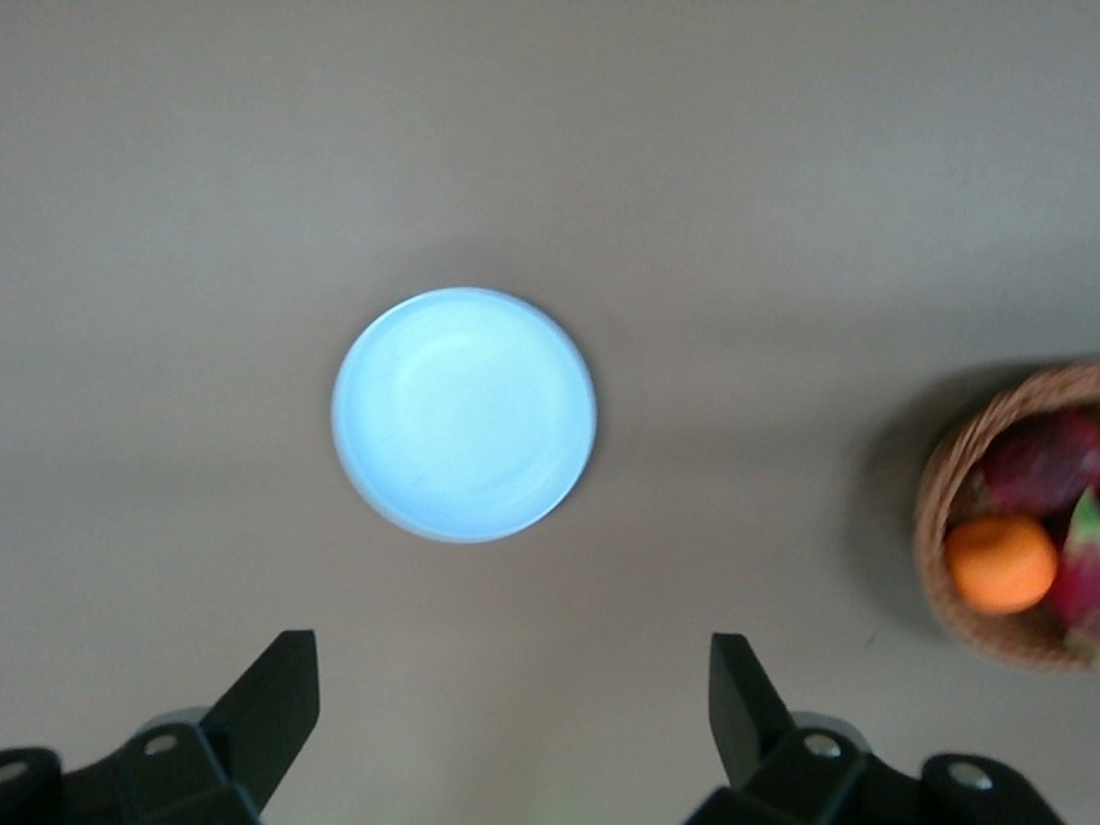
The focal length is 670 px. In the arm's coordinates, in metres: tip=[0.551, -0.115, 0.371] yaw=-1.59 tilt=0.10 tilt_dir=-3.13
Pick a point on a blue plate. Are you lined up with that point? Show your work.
Blue plate: at (466, 415)
Spot straight below the gripper: (540, 410)
Offset right in the image ≈ -0.060 m
Offset up in the image ≈ -0.002 m
Image right, in the arm's axes = (cos(yaw), sin(yaw)) = (cos(-1.59), sin(-1.59)) = (-0.019, -1.000)
Image up, in the arm's axes = (-sin(yaw), cos(yaw)) = (1.000, -0.019)
Move = offset right × image right + offset up × image up = -0.060 × (-0.019, -1.000) + (-0.002) × (1.000, -0.019) = (-0.001, 0.060) m
Target = tip + move = (0.551, -0.115) + (-0.001, 0.060) = (0.550, -0.055) m
Distance to move = √((-0.001)² + 0.060²) = 0.060 m
Lined up (within 0.02 m)? 0.060 ≥ 0.02, so no
